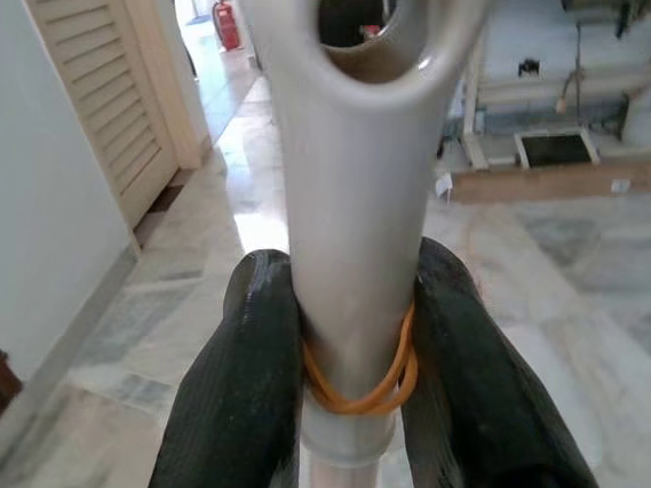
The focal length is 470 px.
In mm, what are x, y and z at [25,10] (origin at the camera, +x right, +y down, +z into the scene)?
(-715, -557, 1095)

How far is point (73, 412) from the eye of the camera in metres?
1.041

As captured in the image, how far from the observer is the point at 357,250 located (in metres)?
0.067

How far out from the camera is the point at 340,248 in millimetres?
67

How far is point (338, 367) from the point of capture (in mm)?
78

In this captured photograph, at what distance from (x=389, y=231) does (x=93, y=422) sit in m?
1.149

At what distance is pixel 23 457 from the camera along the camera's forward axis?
95.8 cm

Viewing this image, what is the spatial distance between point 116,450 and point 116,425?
0.065 meters

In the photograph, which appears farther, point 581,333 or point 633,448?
point 581,333

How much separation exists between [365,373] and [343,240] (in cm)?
2.7

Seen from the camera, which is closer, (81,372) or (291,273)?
(291,273)

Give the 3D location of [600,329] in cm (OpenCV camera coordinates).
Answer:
(61.3, 19.2, 106.1)

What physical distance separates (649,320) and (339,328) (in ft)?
4.061

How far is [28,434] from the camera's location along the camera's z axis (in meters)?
1.002

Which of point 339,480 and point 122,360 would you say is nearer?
point 339,480

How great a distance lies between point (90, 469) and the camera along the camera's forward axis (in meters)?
0.917

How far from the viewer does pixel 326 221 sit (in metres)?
0.066
